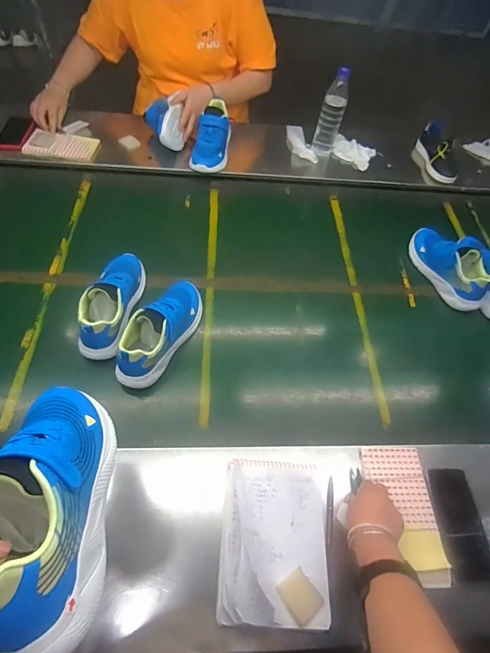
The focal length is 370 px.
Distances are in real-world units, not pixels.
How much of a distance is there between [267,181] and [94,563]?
3.218 ft

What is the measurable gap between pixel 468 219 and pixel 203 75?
87.5cm

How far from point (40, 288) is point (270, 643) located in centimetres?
75.4

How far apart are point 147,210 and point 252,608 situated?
0.867 m

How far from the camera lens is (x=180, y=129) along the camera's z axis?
3.303 ft

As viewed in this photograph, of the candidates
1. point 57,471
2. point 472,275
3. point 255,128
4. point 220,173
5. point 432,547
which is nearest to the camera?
point 57,471

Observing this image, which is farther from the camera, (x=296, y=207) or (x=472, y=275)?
(x=296, y=207)

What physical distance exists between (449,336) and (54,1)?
6.131 ft

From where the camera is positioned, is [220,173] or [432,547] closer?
[432,547]

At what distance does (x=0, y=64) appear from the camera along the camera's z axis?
148.2 cm

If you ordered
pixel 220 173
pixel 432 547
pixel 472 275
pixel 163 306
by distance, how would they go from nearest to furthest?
pixel 432 547 < pixel 163 306 < pixel 472 275 < pixel 220 173

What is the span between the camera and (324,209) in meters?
1.065

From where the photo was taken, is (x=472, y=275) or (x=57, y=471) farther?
(x=472, y=275)

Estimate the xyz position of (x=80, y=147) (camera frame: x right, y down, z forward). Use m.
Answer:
(-0.462, -0.502, 1.035)

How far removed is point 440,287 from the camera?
87.7 centimetres

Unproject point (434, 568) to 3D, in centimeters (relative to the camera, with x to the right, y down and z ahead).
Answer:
(28.2, 36.1, 54.8)

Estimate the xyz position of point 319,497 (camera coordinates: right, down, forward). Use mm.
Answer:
(118, 271, 586)

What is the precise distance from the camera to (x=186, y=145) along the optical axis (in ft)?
3.506

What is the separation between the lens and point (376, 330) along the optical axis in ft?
3.178

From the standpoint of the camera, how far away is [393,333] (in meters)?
0.962

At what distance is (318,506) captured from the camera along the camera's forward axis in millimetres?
579

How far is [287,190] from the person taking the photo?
1.056 metres

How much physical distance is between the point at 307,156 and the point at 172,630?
1.111m
